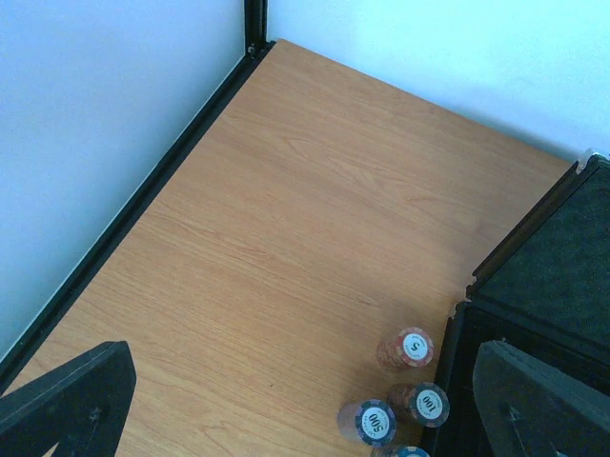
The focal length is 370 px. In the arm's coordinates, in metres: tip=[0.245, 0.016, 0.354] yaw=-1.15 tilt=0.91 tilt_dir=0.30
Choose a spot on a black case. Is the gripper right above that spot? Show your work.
Black case: pixel (538, 295)
Where the gripper would land: (256, 406)
Error right in the image ≈ 0.313 m
Error up in the image ≈ 0.113 m
Image right, in the arm's axes = (cos(yaw), sin(yaw)) = (cos(-1.15), sin(-1.15)) = (0.408, -0.913)
Image up, in the arm's axes = (-sin(yaw), cos(yaw)) = (0.913, 0.408)
Move = error right * image right + error up * image up = 0.313 * (0.408, -0.913) + 0.113 * (0.913, 0.408) = (0.231, -0.240) m
Goal = tip + move = (0.245, 0.016) + (0.231, -0.240) = (0.476, -0.224) m
Distance to move = sqrt(0.231^2 + (-0.240)^2) = 0.333 m
Lined up (within 0.02 m)? 0.333 >= 0.02, so no
